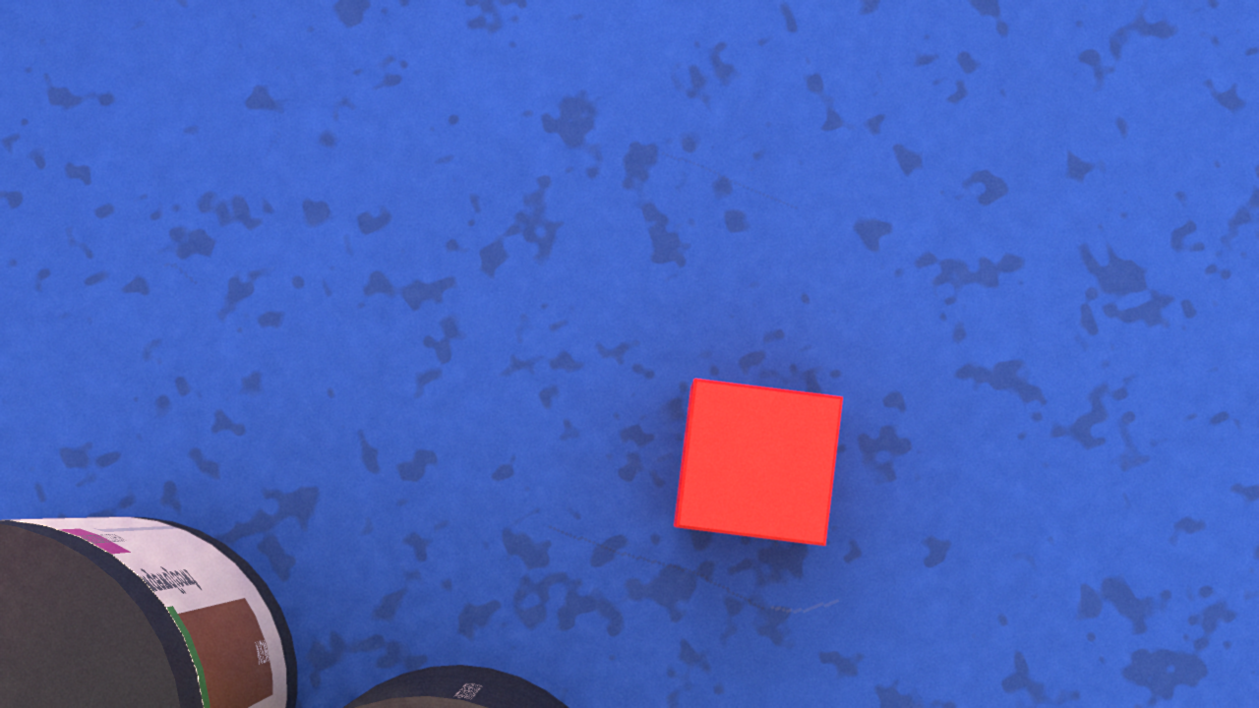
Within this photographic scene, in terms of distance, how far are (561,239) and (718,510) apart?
70 mm

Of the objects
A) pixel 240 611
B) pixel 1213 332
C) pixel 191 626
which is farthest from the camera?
pixel 1213 332

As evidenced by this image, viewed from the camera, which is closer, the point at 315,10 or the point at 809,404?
the point at 809,404

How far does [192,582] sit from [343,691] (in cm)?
7.3

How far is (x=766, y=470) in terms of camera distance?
0.427 meters

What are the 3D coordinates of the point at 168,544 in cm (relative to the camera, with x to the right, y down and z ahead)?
(-8.4, 3.5, 40.6)

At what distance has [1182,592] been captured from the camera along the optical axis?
17.88 inches

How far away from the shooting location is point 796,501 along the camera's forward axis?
16.80 inches

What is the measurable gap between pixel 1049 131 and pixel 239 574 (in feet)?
0.616

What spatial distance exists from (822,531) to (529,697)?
0.064 m

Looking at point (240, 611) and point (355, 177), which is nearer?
point (240, 611)

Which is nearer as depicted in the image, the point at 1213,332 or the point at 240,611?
the point at 240,611

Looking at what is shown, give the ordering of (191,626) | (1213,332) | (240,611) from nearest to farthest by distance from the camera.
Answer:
(191,626) < (240,611) < (1213,332)

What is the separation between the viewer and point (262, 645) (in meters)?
0.418

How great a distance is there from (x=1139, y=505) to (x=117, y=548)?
20.9 cm

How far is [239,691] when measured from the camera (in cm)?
38.7

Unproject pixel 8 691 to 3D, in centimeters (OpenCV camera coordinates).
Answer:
(-8.7, 4.7, 31.3)

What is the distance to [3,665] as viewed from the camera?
315mm

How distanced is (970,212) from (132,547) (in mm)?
186

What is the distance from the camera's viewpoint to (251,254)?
45.9 centimetres

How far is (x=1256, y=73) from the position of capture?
0.461 m

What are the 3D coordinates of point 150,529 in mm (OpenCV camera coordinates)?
(-89, 33, 416)

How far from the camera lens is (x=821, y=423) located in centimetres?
42.8
